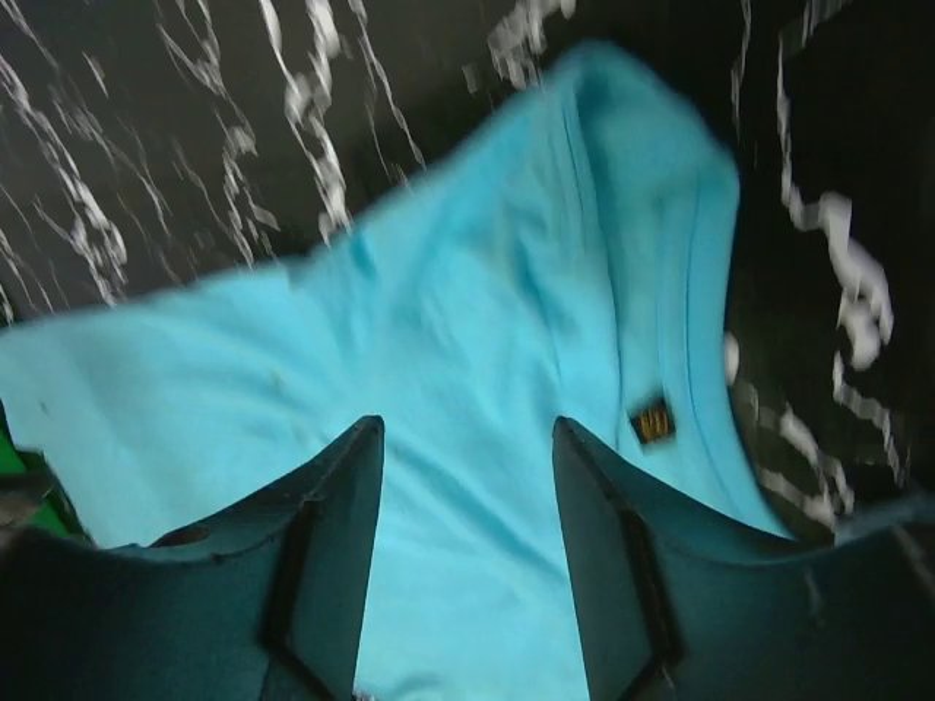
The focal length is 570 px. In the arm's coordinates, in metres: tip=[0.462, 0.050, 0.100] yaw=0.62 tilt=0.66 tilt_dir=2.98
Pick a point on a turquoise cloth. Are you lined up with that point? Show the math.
Turquoise cloth: pixel (544, 278)
Spot straight below the gripper: (578, 324)
Error right in the picture ≈ -0.015 m
Error up in the picture ≈ 0.017 m
Picture right, in the arm's axes = (cos(yaw), sin(yaw)) = (cos(0.62), sin(0.62)) = (0.814, 0.581)
Picture up, in the arm's axes = (-sin(yaw), cos(yaw)) = (-0.581, 0.814)
Move = error right × picture right + error up × picture up = -0.015 × (0.814, 0.581) + 0.017 × (-0.581, 0.814) = (-0.022, 0.005) m
New position = tip + move = (0.462, 0.050) + (-0.022, 0.005) = (0.440, 0.055) m
Distance to move = √((-0.022)² + 0.005²) = 0.023 m
Lined up (within 0.02 m)? 0.023 ≥ 0.02, so no
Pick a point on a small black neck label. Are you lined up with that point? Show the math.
Small black neck label: pixel (653, 424)
Spot straight below the gripper: (578, 324)
Error right in the picture ≈ 0.031 m
Error up in the picture ≈ -0.037 m
Picture right, in the arm's axes = (cos(yaw), sin(yaw)) = (cos(0.62), sin(0.62)) = (0.814, 0.581)
Picture up, in the arm's axes = (-sin(yaw), cos(yaw)) = (-0.581, 0.814)
Move = error right × picture right + error up × picture up = 0.031 × (0.814, 0.581) + (-0.037) × (-0.581, 0.814) = (0.047, -0.012) m
New position = tip + move = (0.462, 0.050) + (0.047, -0.012) = (0.509, 0.038) m
Distance to move = √(0.047² + (-0.012)²) = 0.049 m
Lined up (within 0.02 m)? 0.049 ≥ 0.02, so no
